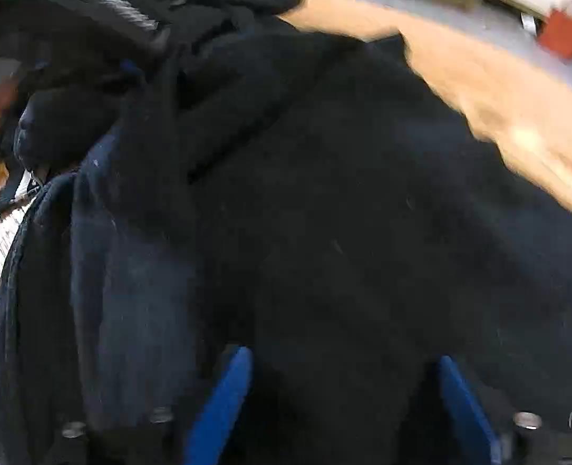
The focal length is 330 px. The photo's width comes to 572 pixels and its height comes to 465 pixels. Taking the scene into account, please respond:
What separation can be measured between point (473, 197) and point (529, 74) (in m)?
0.208

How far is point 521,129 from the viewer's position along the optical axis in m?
0.179

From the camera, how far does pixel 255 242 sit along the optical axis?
0.144 metres

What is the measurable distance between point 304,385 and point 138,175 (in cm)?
12.4

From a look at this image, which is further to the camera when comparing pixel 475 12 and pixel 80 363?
pixel 475 12

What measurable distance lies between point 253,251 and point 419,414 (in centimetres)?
9.7

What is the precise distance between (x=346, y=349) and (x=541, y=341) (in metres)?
0.090

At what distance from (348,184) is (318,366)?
0.085 m

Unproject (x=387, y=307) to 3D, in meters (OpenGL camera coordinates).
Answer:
(0.041, -0.030, -0.124)

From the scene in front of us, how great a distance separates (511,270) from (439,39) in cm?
24.2

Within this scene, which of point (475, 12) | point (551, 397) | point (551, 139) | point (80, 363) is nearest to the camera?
point (551, 397)

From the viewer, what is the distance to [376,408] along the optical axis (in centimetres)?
10.5

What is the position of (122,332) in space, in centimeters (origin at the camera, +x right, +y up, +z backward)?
(-7.4, -4.2, -12.6)

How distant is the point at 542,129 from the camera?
0.179 metres

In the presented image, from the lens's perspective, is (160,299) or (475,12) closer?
(160,299)

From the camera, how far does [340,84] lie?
185 mm

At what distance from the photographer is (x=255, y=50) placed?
180 mm

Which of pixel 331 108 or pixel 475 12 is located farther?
pixel 475 12

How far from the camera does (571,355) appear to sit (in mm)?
96

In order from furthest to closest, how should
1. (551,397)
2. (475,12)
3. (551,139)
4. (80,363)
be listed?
(475,12), (551,139), (80,363), (551,397)

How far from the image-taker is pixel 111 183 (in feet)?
0.495

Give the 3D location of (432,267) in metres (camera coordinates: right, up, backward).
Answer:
(0.062, -0.014, -0.128)

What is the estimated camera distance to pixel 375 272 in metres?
0.131
